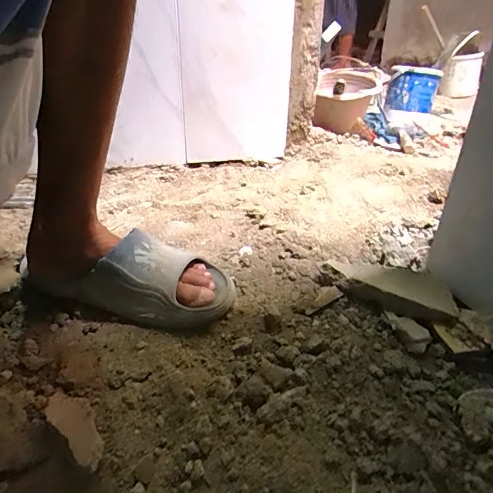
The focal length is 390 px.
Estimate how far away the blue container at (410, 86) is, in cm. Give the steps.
Opposite edges: (387, 89), (437, 89)
True size ≈ 18.8 cm
Size in the image = 437 − 387 = 50 px
Depth = focal length × true size ÷ size in the image = 390 × 18.8 ÷ 50 = 146.6 cm
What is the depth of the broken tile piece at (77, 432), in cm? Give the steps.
Opposite edges: (49, 397), (98, 467)
True size ≈ 7.4 cm
Size in the image = √((98 − 49)² + (467 − 397)²) = 85 px
Depth = focal length × true size ÷ size in the image = 390 × 7.4 ÷ 85 = 34.0 cm
